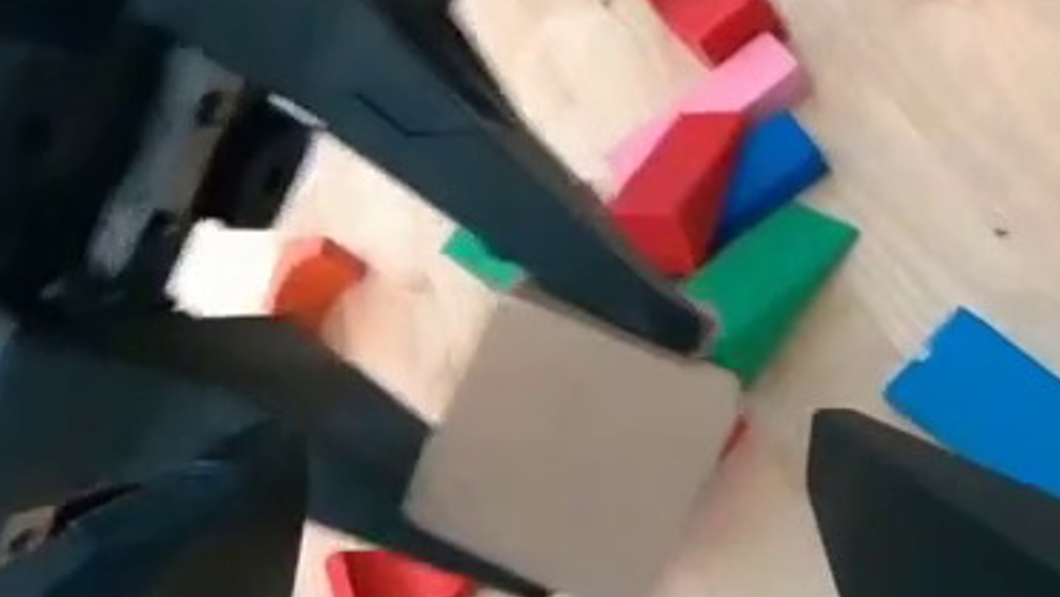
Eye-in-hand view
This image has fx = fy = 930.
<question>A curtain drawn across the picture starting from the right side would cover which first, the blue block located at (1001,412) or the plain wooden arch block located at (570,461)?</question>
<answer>the blue block</answer>
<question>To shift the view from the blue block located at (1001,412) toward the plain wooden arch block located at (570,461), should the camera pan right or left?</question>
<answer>left</answer>
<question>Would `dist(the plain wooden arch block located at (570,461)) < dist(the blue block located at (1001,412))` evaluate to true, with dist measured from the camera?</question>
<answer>yes</answer>
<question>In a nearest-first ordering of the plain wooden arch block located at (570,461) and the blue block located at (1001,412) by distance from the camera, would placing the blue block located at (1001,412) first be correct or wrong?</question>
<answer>wrong</answer>
